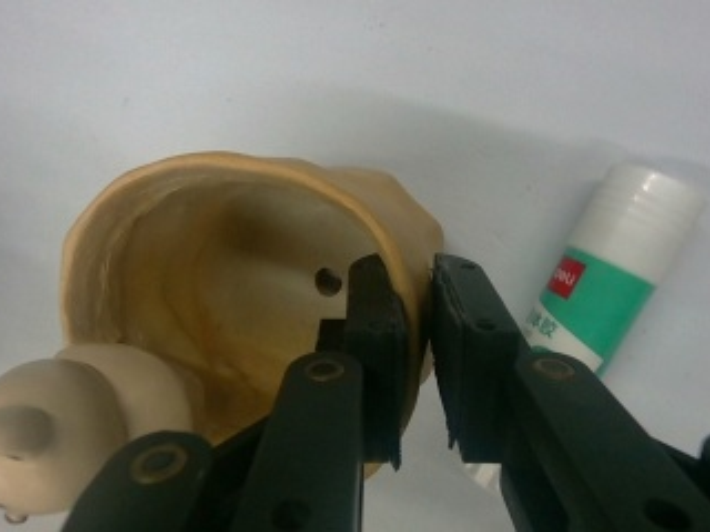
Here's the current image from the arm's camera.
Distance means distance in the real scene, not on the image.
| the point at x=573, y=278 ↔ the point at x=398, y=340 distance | 72 mm |
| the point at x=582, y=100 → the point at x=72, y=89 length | 199 mm |
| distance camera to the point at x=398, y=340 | 78 mm |
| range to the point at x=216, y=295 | 151 mm |
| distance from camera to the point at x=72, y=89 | 205 mm |
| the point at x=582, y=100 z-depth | 142 mm |
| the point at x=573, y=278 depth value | 127 mm |
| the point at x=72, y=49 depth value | 204 mm |
